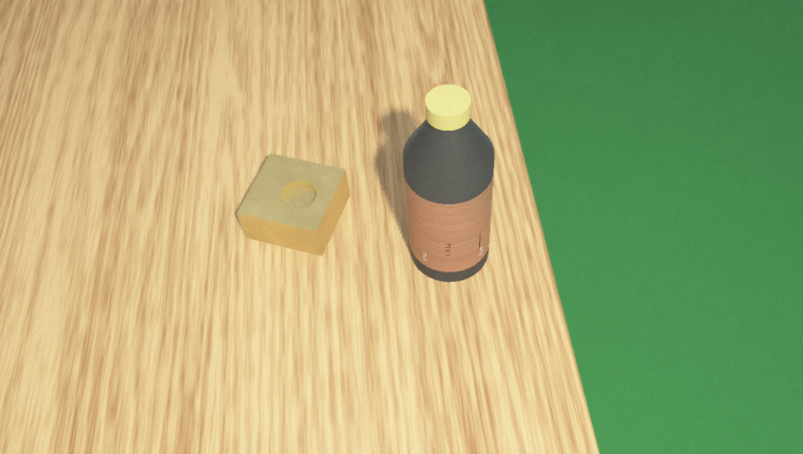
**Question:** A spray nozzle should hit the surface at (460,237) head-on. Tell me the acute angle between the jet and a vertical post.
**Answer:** 90°

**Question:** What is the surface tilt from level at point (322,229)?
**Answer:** 88°

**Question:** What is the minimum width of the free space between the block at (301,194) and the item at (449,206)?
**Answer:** 6.8 cm

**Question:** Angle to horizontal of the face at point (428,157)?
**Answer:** 60°

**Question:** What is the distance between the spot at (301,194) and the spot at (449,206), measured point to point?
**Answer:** 16.1 cm

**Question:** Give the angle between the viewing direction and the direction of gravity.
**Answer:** 37°

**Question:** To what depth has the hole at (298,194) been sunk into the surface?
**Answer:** 0.8 cm

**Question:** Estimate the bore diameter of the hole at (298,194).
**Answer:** 3.1 cm

